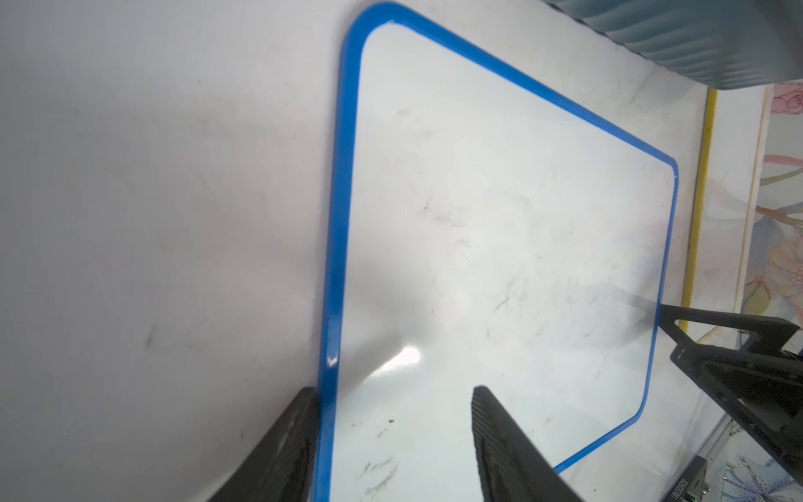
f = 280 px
- In the wrist image, what vertical offset does the whiteboard seen at column 503, row 206 have from the end effector's pointing axis?
- Looks like 4 cm up.
- Distance the end effector must still advance to draw level with the whiteboard seen at column 503, row 206?
- 6 cm.
